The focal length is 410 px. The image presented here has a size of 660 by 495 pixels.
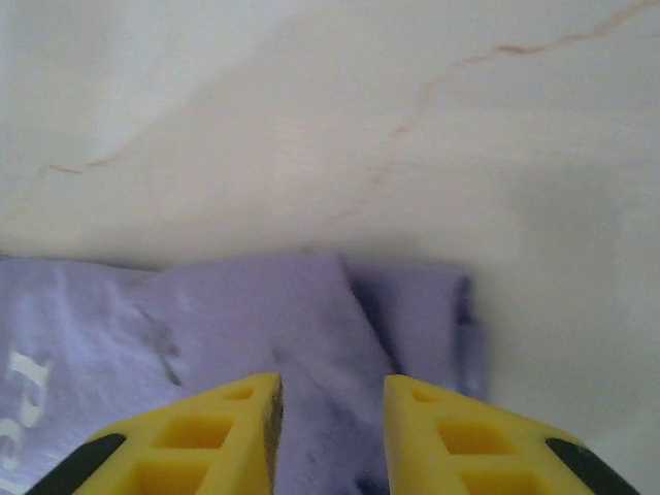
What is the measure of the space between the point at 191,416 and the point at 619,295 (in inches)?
4.60

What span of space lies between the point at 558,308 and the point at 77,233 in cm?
24.2

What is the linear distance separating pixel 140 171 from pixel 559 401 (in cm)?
20.2

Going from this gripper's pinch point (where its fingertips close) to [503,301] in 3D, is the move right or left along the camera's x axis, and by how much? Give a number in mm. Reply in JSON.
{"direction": "right", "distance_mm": 55}

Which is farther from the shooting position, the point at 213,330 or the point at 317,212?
the point at 213,330

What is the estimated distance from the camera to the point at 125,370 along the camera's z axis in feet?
0.716

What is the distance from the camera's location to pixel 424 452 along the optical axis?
60 millimetres

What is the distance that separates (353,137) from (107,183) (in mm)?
144

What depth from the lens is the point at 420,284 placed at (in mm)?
141

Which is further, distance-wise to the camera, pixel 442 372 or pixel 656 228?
pixel 442 372

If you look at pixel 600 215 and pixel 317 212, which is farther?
pixel 317 212

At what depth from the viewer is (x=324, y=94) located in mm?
151

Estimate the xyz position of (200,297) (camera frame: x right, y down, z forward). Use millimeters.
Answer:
(-60, 23, 189)

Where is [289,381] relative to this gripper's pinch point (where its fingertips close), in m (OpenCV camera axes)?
(-0.017, 0.021, 0.073)

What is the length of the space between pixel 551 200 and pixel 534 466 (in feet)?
0.283

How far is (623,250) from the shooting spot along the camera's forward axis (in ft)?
0.371

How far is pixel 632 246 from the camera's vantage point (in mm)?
112

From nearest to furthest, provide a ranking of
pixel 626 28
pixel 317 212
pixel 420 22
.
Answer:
pixel 626 28 < pixel 420 22 < pixel 317 212

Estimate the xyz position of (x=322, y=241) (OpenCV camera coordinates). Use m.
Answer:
(-0.002, -0.002, 0.158)

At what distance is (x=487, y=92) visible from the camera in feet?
0.411

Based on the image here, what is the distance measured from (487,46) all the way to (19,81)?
26.9 cm

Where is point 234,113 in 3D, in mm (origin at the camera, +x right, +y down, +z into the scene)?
(-40, -57, 171)

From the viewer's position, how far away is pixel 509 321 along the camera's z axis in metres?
0.129

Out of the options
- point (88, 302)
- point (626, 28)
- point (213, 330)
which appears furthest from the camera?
point (88, 302)

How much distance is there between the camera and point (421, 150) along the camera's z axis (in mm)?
137

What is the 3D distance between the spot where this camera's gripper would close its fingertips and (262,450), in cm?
2.7

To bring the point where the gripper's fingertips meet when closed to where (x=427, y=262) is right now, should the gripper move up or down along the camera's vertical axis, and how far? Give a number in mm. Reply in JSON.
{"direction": "up", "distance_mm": 29}
